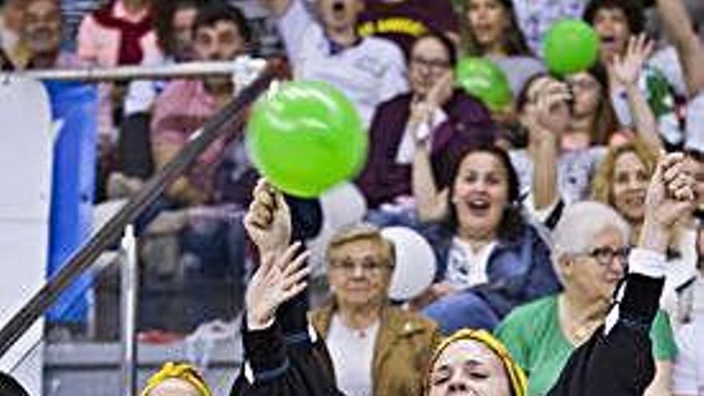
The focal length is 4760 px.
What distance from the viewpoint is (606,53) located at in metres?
22.2

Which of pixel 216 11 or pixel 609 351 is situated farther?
pixel 216 11

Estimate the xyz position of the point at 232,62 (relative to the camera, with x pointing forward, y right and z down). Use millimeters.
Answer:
(19937, -501, -566)

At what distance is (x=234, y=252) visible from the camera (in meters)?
19.2

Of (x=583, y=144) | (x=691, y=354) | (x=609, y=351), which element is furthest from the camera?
(x=583, y=144)

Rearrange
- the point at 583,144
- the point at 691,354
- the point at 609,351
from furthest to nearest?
the point at 583,144 → the point at 691,354 → the point at 609,351

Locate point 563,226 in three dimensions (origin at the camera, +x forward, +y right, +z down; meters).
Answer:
(17.56, 0.78, 0.11)

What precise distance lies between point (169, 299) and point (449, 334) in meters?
1.35

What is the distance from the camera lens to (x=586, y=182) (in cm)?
2070

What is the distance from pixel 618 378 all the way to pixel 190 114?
7.38 meters

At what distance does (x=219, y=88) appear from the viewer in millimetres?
20078

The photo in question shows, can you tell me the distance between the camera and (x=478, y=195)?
1942 cm

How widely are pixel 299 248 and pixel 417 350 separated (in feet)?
7.97

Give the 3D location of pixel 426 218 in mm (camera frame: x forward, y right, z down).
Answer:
(20125, 316, 85)

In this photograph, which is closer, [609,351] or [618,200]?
[609,351]

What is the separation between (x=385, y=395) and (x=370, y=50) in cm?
598

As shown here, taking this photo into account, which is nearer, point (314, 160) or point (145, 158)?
point (314, 160)

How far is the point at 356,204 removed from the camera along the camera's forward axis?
20656 millimetres

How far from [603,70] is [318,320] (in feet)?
15.3

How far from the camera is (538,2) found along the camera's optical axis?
23.6m

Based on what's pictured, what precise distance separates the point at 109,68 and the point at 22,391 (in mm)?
4476

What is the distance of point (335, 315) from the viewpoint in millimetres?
17672

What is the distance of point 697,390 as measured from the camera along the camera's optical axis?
17.0m
